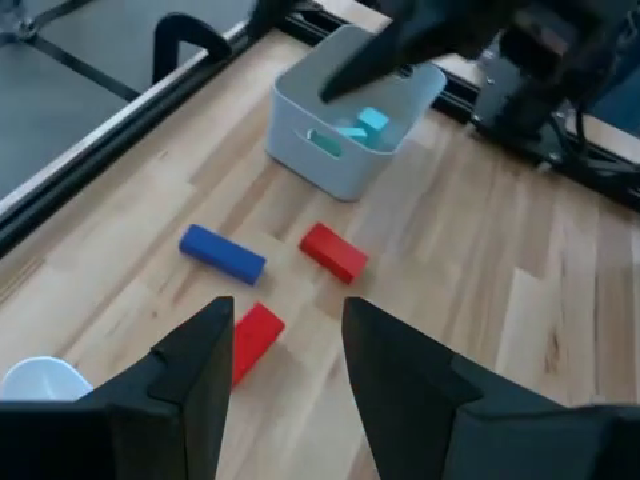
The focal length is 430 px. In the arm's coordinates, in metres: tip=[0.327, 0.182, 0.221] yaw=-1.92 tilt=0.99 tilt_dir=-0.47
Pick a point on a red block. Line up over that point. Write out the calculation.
Red block: pixel (256, 338)
Spot straight below the gripper: (209, 471)
Offset right in the image ≈ 0.027 m
Offset up in the image ≈ 0.087 m
Image right, in the arm's axes = (cos(yaw), sin(yaw)) = (cos(-1.92), sin(-1.92)) = (-0.342, -0.940)
Image up, in the arm's axes = (-sin(yaw), cos(yaw)) = (0.940, -0.342)
Move = offset right · image right + offset up · image up = 0.027 · (-0.342, -0.940) + 0.087 · (0.940, -0.342) = (0.073, -0.055) m
Goal = tip + move = (0.327, 0.182) + (0.073, -0.055) = (0.400, 0.127) m
Distance to move = √(0.073² + (-0.055)²) = 0.091 m
Lined up before the move (within 0.02 m)? 0.091 ≥ 0.02, so no
